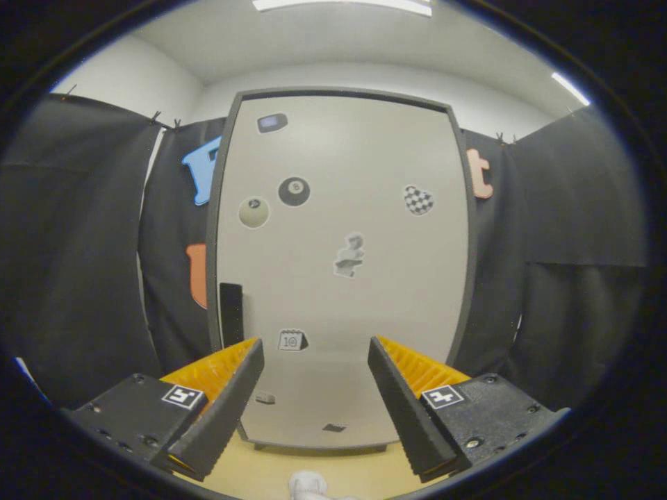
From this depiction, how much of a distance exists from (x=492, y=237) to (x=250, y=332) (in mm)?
1065

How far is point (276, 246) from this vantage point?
0.941 feet

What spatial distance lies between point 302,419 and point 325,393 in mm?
98

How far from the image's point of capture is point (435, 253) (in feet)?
0.96

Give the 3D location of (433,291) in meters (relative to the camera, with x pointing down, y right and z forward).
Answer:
(0.064, 0.141, 0.292)

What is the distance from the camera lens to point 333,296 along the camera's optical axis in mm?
289

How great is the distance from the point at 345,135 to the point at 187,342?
1.13 metres

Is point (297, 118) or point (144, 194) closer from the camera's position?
point (297, 118)

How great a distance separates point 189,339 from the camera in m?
0.84

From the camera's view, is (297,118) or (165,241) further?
(165,241)

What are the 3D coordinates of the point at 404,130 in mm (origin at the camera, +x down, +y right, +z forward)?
(-214, 114, 297)

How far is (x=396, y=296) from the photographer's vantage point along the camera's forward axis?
291 mm

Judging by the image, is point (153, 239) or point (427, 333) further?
point (153, 239)

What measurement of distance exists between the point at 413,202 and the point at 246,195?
227 millimetres

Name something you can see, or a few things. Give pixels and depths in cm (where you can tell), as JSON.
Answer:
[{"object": "dark vertical handle", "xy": [230, 314], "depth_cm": 26.3}, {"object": "floor", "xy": [277, 473]}, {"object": "white shoe", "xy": [308, 484]}, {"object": "shoe cabinet", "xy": [340, 229], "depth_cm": 29.1}]

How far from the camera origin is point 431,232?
0.29 meters

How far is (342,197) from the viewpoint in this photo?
11.48 inches

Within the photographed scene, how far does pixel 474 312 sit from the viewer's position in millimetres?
963
